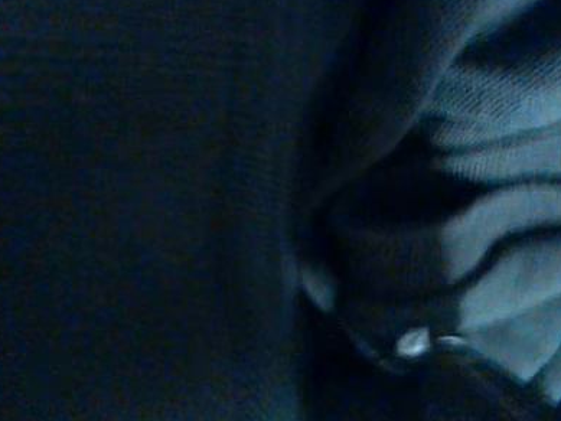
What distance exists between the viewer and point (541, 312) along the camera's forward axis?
12.1 centimetres

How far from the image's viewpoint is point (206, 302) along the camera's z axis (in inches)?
2.90

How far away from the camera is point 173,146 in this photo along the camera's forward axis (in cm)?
6.7

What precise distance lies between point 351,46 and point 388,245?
0.04 meters

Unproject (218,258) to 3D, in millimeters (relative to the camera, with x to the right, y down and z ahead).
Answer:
(-10, 7, 73)

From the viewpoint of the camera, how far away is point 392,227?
0.08 meters

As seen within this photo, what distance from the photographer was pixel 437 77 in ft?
0.24

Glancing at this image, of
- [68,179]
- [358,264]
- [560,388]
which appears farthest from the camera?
[560,388]

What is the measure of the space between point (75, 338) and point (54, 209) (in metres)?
0.02

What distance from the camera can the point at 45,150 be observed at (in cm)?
6.3

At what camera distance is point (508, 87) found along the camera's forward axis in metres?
0.08

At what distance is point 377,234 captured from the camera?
8.3 cm

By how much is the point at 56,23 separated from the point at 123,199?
0.082 ft

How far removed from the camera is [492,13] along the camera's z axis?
72 millimetres

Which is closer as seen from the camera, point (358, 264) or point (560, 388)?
point (358, 264)

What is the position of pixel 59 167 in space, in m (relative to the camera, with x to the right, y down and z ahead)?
(-0.031, -0.006, 0.064)

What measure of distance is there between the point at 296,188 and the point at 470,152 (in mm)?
35

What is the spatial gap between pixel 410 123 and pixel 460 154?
1.6cm

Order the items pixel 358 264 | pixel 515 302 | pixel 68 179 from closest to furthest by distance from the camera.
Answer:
pixel 68 179
pixel 358 264
pixel 515 302

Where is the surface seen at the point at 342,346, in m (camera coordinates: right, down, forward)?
(0.012, 0.027, 0.095)

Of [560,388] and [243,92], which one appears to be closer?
[243,92]

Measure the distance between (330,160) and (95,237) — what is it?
0.127ft

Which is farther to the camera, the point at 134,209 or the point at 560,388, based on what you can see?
the point at 560,388
